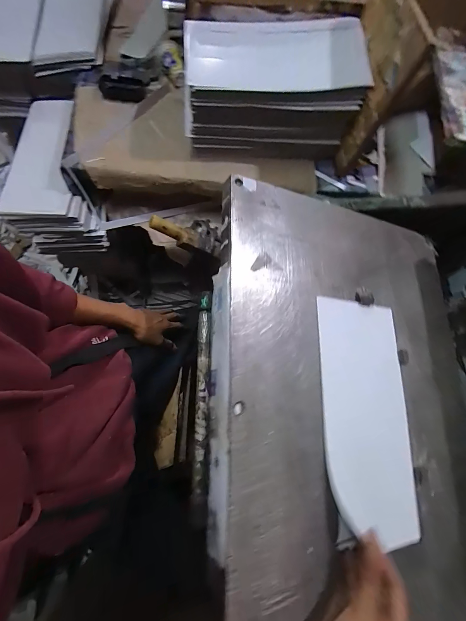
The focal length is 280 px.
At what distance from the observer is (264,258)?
0.429 m

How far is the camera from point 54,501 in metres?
0.360

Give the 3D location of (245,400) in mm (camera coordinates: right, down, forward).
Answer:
(17, 116, 373)

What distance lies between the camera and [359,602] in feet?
1.090

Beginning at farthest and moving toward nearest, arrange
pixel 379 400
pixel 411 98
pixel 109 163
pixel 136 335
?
1. pixel 411 98
2. pixel 109 163
3. pixel 136 335
4. pixel 379 400

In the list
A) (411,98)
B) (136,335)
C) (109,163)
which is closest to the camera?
(136,335)

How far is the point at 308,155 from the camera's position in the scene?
0.693 meters

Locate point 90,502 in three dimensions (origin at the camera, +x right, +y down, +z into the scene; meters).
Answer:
(-0.203, 0.271, 0.409)

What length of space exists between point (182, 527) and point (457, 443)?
54.5 cm

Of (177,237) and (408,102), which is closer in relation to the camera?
(177,237)

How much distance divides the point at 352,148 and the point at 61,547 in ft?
2.999

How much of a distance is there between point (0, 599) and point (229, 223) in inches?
17.88

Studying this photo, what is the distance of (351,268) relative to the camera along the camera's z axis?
512mm

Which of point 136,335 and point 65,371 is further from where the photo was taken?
point 136,335

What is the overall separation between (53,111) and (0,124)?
0.272 metres

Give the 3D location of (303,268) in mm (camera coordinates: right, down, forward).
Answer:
(118, -72, 464)

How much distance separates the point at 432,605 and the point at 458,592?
6.4cm

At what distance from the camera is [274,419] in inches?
15.08

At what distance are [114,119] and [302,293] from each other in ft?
2.167

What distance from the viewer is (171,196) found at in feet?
2.338

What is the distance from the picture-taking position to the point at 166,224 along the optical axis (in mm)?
625

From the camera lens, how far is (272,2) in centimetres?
53.9

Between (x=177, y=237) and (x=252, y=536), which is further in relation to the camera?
(x=177, y=237)
